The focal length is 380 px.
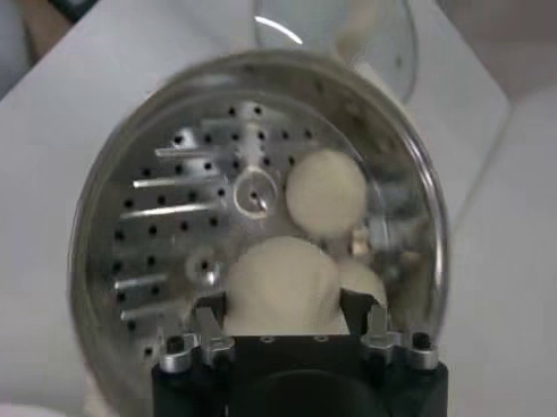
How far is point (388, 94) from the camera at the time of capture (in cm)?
34.1

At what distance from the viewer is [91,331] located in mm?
239

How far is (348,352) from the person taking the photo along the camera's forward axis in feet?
0.508

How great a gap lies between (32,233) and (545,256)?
629 mm

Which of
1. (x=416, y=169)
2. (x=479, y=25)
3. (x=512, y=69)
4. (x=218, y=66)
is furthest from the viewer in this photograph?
(x=479, y=25)

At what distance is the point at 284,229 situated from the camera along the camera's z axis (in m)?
0.337

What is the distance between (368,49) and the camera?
575 millimetres

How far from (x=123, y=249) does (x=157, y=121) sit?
0.335ft

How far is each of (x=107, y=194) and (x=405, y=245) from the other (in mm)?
267

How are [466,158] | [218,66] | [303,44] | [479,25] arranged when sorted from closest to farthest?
[218,66]
[303,44]
[466,158]
[479,25]

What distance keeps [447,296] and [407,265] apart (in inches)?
1.71

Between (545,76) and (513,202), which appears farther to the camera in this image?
(545,76)

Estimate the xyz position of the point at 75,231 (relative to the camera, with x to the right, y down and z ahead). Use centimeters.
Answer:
(-11.2, 1.3, 20.1)

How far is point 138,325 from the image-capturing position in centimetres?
28.0

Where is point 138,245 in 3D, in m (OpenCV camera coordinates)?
(-0.107, 0.028, 0.282)

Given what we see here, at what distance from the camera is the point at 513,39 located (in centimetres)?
86.5

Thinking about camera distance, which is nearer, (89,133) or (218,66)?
(218,66)

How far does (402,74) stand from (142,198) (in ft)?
1.583

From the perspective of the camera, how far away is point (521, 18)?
2.927 feet

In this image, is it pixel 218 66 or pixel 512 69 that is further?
pixel 512 69

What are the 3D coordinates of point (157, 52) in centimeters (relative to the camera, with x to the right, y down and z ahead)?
(-14.6, -18.6, 44.5)

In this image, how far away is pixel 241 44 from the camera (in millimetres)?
492

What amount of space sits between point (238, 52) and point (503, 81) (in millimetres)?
762
